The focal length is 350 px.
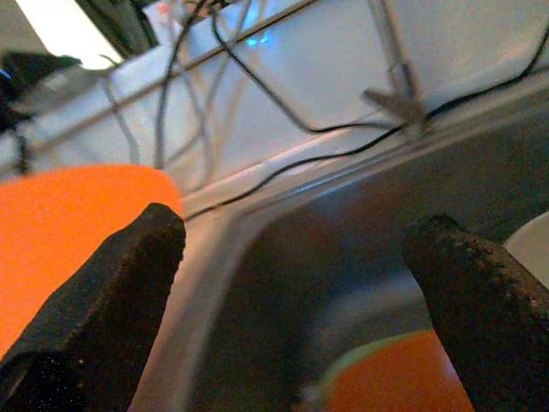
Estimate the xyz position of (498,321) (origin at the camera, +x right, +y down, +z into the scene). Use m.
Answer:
(0.043, 0.023, 0.066)

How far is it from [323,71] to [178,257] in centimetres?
42.3

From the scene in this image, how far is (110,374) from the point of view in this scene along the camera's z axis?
62 mm

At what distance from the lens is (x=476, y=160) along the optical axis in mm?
391

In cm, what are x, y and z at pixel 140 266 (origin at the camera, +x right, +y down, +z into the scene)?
(-2.8, 1.3, 7.2)

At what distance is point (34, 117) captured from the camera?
51.0 cm

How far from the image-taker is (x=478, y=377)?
72 mm

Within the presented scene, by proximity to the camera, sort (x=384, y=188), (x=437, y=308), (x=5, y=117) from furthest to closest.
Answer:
(x=5, y=117) > (x=384, y=188) > (x=437, y=308)

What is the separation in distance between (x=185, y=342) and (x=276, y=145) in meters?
0.325

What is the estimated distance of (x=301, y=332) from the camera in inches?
15.68

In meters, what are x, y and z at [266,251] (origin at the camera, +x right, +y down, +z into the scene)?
(-0.009, 0.056, 0.399)

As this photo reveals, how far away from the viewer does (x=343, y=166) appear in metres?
0.465

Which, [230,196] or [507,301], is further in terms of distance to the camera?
[230,196]

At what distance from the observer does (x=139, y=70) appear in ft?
1.541

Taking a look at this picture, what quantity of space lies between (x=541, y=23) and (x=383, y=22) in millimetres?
206

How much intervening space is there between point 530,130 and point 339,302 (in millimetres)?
289

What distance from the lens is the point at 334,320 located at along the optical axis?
1.391ft

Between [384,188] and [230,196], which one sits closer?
[384,188]

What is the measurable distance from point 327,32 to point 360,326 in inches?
14.62

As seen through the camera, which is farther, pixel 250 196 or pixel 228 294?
pixel 250 196

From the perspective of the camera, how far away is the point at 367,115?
481 mm

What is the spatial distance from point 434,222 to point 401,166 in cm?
33.6

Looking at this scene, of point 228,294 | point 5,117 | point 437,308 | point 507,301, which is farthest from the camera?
point 5,117
